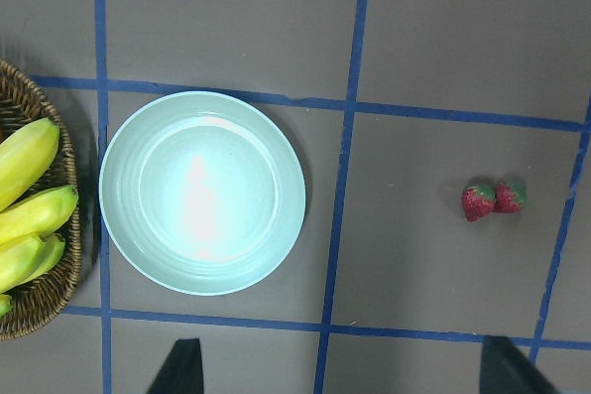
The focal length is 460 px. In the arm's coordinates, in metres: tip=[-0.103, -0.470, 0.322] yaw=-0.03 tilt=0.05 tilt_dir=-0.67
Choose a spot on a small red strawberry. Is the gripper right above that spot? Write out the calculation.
Small red strawberry: at (479, 197)
Where the gripper would land: (313, 199)
Error right in the image ≈ 0.161 m
Error up in the image ≈ 0.002 m
Image right, in the arm's axes = (cos(yaw), sin(yaw)) = (cos(-0.03), sin(-0.03)) = (1.000, -0.030)
Image up, in the arm's axes = (-sin(yaw), cos(yaw)) = (0.030, 1.000)
Move = error right · image right + error up · image up = 0.161 · (1.000, -0.030) + 0.002 · (0.030, 1.000) = (0.161, -0.003) m
Goal = tip + move = (-0.103, -0.470) + (0.161, -0.003) = (0.058, -0.473) m
Length of the move = √(0.161² + (-0.003)²) = 0.161 m
Lined up (within 0.02 m)? 0.161 ≥ 0.02, so no
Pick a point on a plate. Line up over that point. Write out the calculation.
Plate: at (203, 191)
Where the gripper would land: (313, 199)
Error right in the image ≈ -0.109 m
Error up in the image ≈ 0.013 m
Image right, in the arm's axes = (cos(yaw), sin(yaw)) = (cos(-0.03), sin(-0.03)) = (1.000, -0.030)
Image up, in the arm's axes = (-sin(yaw), cos(yaw)) = (0.030, 1.000)
Move = error right · image right + error up · image up = -0.109 · (1.000, -0.030) + 0.013 · (0.030, 1.000) = (-0.109, 0.016) m
Goal = tip + move = (-0.103, -0.470) + (-0.109, 0.016) = (-0.212, -0.454) m
Length of the move = √((-0.109)² + 0.016²) = 0.110 m
Lined up before moving (within 0.02 m)? 0.110 ≥ 0.02, so no
